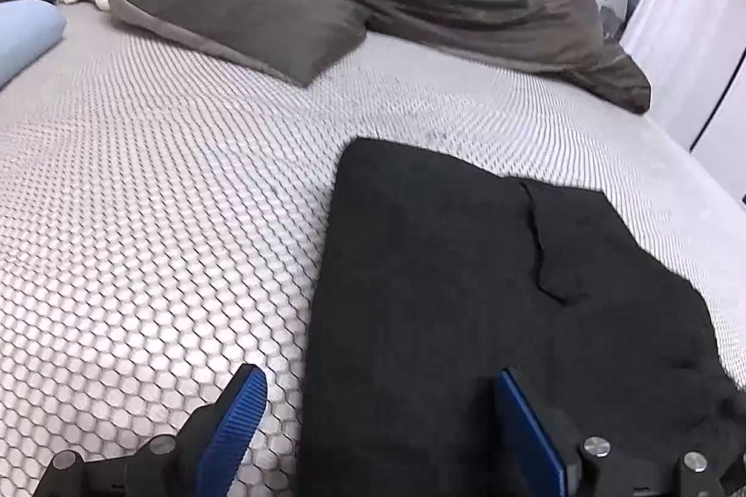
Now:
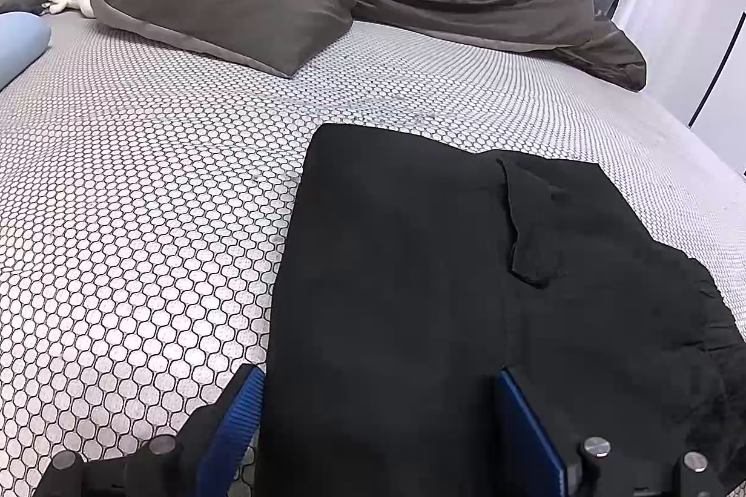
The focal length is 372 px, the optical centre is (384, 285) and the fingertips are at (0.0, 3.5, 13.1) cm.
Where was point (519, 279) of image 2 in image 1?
[548, 295]
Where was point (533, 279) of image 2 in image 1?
[561, 296]
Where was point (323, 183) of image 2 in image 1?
[359, 196]
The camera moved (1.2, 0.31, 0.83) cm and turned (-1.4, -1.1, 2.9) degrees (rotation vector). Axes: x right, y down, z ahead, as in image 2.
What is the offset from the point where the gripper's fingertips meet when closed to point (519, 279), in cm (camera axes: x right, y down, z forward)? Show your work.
In image 1: (548, 295)
Lens distortion: too large to triangulate
Depth ≈ 16.7 cm
Right of the camera ≈ 6.4 cm
Down from the camera ≈ -0.3 cm
Offset = (right, down, depth) − fingertips = (6.4, -0.3, 16.7) − (0.0, 3.5, 13.1) = (6.4, -3.8, 3.6) cm
Would the fingertips close on that exact spot? no
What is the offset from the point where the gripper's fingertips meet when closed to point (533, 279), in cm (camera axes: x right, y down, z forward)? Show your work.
In image 1: (561, 296)
Lens distortion: too large to triangulate
Depth ≈ 16.7 cm
Right of the camera ≈ 7.1 cm
Down from the camera ≈ -0.3 cm
Offset = (right, down, depth) − fingertips = (7.1, -0.3, 16.7) − (0.0, 3.5, 13.1) = (7.1, -3.8, 3.6) cm
Would the fingertips close on that exact spot? no
